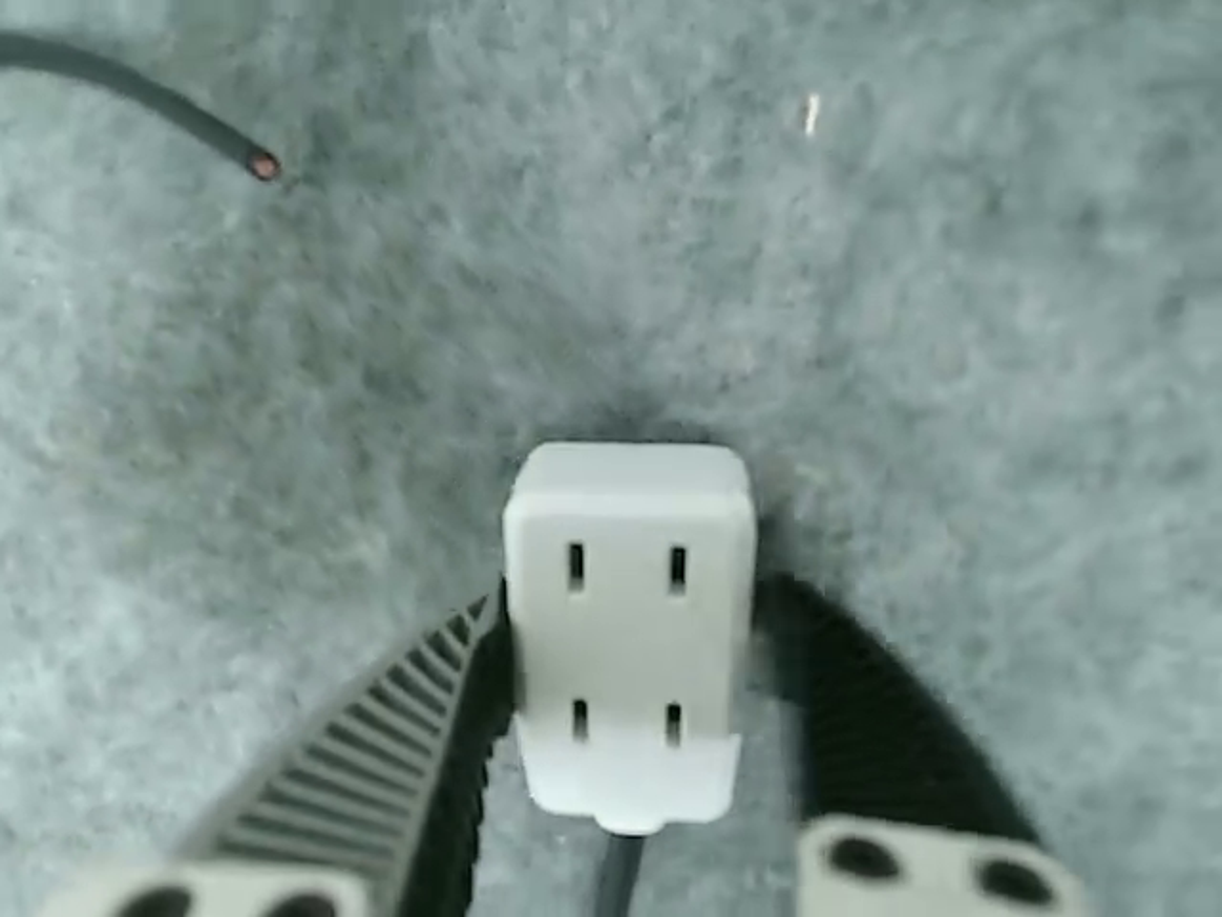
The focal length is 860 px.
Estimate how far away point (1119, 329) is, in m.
0.11
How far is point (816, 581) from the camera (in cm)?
12.4
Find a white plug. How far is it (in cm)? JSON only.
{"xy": [631, 539], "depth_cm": 10.3}
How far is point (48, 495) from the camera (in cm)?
12.6
